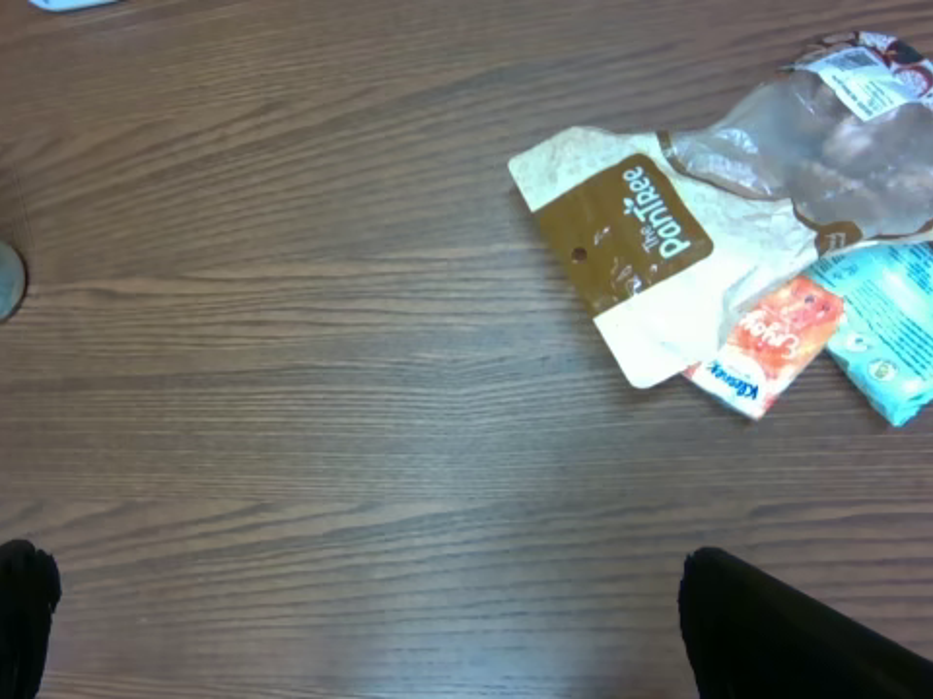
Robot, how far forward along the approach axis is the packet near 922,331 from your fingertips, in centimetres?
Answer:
22.4 cm.
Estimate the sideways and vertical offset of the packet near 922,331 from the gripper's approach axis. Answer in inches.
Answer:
Right: 10.9 in, down: 2.1 in.
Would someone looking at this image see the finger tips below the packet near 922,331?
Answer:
Yes.
